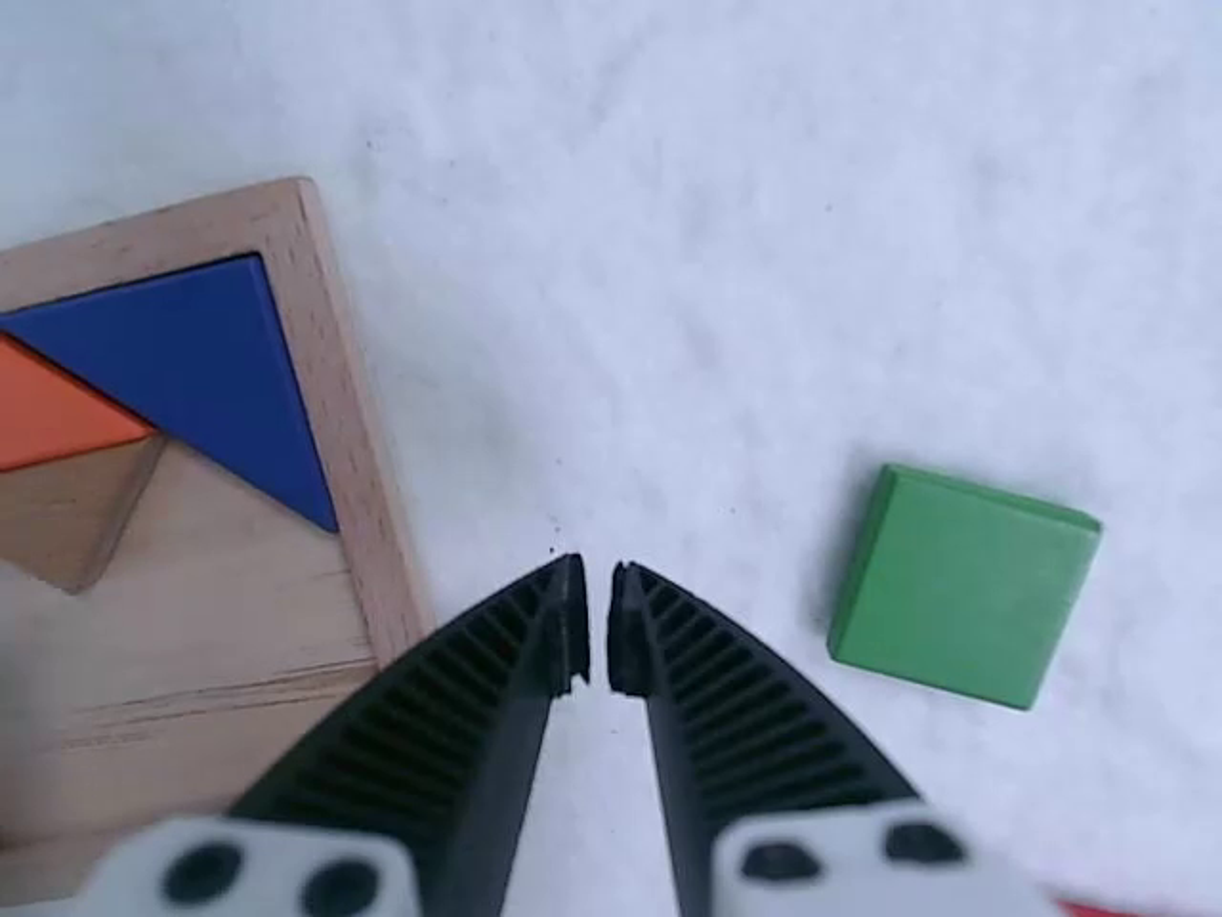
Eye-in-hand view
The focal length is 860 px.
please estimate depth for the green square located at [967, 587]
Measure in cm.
14.5 cm
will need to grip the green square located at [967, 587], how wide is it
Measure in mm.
37 mm
